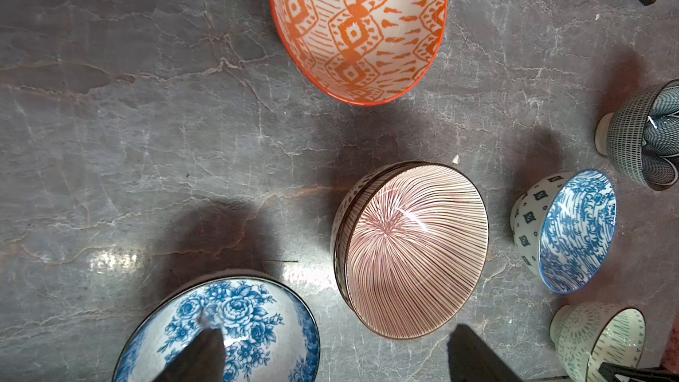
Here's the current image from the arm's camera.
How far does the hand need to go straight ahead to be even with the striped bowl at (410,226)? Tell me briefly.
Approx. 5.4 inches.
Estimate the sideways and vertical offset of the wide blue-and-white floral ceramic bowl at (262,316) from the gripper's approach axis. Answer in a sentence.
Move 2.1 inches left and 4.2 inches down.
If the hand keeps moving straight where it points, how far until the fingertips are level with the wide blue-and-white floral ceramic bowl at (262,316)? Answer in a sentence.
That'd be 3.7 inches.
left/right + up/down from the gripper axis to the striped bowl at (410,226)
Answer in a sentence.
Move 2.5 inches right and 2.4 inches down.
